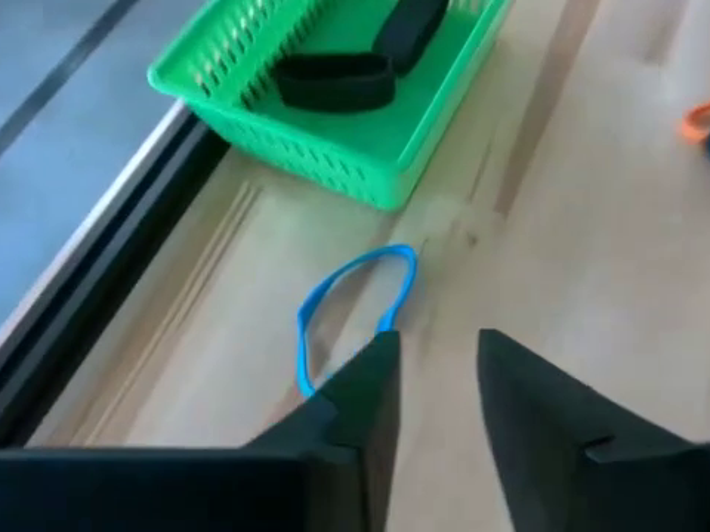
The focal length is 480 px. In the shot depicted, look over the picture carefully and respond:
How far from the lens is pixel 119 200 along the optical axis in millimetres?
218

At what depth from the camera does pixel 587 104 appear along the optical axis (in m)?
0.225

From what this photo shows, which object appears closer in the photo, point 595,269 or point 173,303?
point 595,269

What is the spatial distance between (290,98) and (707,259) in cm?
20.2

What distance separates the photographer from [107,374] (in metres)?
0.208

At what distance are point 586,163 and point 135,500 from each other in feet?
0.734

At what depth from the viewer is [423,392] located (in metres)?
0.184

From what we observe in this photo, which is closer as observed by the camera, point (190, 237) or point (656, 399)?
point (656, 399)

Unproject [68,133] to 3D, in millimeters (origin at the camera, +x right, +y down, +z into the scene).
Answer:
(-813, -378, 1446)

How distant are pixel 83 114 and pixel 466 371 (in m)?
1.603

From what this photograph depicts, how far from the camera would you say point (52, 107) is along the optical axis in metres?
1.500

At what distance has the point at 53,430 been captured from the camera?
0.202 m

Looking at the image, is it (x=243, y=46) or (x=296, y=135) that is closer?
(x=296, y=135)

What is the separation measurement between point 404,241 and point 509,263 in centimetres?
4.6

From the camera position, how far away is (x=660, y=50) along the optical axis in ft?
0.756

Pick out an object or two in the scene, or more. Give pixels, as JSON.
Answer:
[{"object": "blue band", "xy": [354, 303]}]

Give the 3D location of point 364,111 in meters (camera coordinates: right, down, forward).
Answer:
(0.005, -0.076, 0.237)

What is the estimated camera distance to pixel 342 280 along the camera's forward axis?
0.208m
